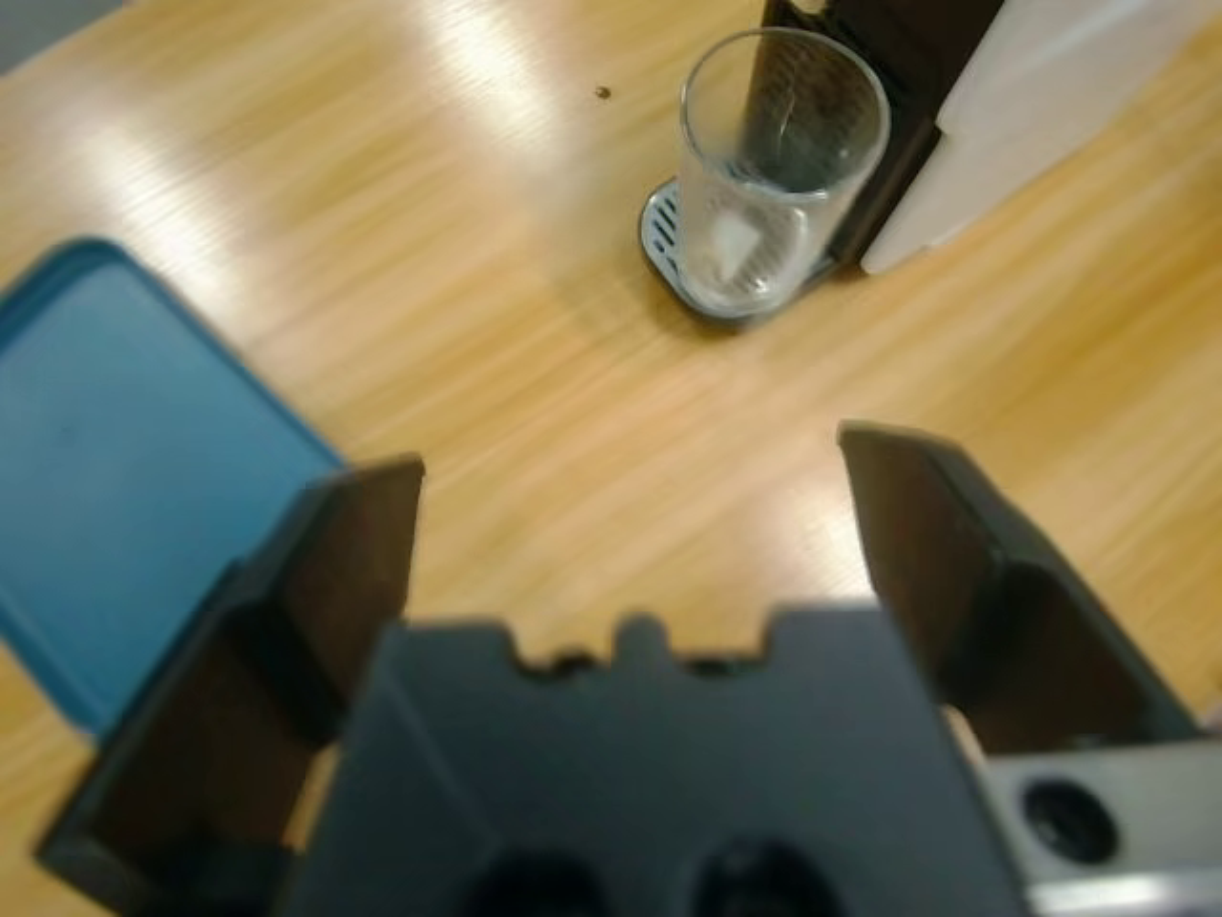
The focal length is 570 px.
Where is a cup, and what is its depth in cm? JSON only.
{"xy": [783, 109], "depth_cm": 23.3}
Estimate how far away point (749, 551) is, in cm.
27.5
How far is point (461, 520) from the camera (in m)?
0.277
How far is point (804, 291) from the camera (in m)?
0.289
